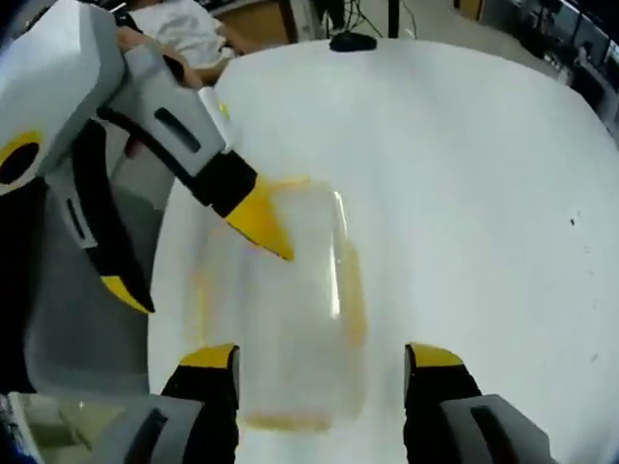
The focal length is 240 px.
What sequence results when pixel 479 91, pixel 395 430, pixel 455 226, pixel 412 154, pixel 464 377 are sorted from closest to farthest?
pixel 464 377
pixel 395 430
pixel 455 226
pixel 412 154
pixel 479 91

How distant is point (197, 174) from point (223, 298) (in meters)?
0.174

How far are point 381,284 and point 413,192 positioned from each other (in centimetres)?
10.7

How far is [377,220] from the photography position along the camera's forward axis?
234mm

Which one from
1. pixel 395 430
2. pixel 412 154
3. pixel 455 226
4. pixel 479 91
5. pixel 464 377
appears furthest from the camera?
pixel 479 91

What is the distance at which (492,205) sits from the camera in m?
0.216

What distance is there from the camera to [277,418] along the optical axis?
0.572 ft

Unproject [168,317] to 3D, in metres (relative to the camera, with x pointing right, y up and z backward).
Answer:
(-0.166, -0.100, -0.231)

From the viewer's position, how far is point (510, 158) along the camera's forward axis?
234 millimetres

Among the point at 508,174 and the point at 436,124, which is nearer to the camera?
the point at 508,174

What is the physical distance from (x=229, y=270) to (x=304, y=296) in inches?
3.39

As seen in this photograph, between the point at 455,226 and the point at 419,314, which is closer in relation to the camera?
the point at 419,314

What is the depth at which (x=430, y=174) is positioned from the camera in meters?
0.244

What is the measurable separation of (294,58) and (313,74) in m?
0.097

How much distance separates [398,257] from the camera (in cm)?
21.6

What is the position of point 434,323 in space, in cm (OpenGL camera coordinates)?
(11.5, -8.5, -18.6)

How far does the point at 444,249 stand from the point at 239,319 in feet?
0.713

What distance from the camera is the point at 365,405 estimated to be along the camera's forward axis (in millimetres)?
169

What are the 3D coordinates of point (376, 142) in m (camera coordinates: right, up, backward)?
(0.082, 0.111, -0.272)

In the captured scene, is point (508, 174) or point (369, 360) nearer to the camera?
point (369, 360)

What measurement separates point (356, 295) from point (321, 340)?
0.172 ft

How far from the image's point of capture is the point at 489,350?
0.531ft

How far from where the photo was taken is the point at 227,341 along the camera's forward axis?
212 millimetres
